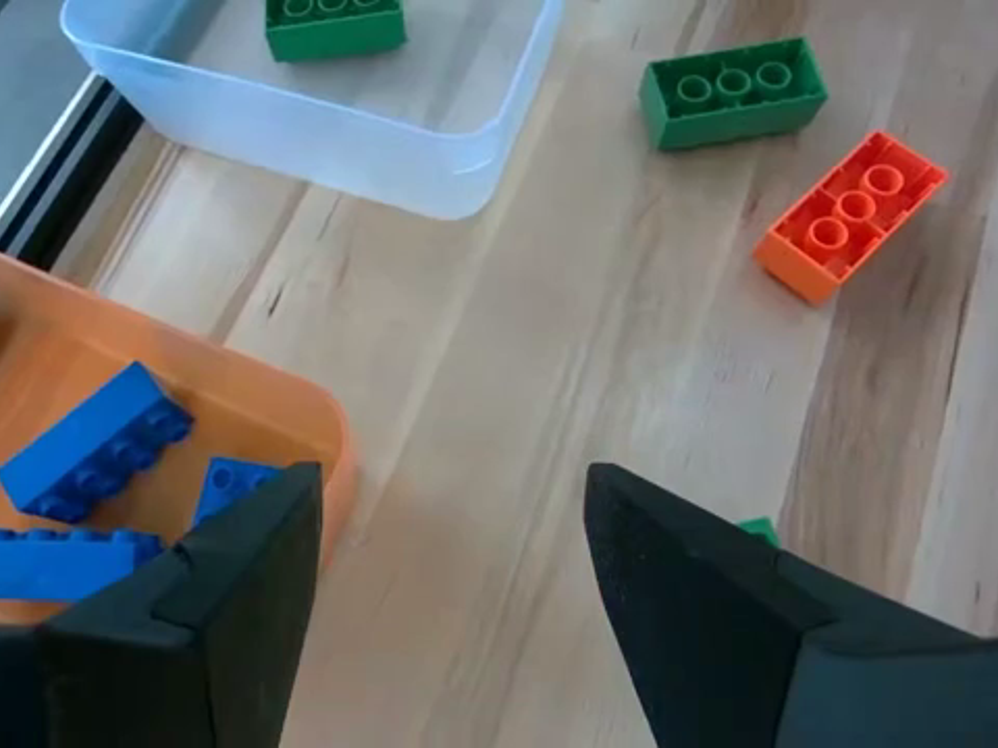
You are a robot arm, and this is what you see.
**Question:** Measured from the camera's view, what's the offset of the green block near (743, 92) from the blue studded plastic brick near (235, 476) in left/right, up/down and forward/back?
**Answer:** 0.196 m to the right, then 0.150 m up, then 0.030 m forward

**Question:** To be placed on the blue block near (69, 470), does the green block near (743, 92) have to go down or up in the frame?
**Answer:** Down

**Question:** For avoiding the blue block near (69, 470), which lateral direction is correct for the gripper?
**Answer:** Right

